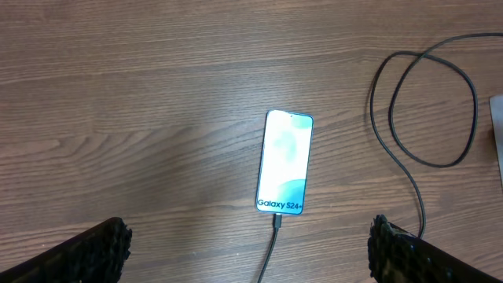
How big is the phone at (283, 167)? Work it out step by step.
Actual size ≈ 15.7 cm
Endpoints: (278, 212), (290, 112)
Apparent size = √((290 - 278)² + (212 - 112)²) = 101 px
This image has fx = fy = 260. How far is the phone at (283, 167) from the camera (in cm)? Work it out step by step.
Distance from the camera = focal length × actual size / apparent size = 260 × 15.7 / 101 = 40.4 cm
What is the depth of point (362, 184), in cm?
42.7
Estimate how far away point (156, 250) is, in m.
0.377
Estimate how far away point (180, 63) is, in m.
0.389
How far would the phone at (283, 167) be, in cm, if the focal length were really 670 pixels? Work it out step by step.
Distance from the camera = focal length × actual size / apparent size = 670 × 15.7 / 101 = 104.1 cm
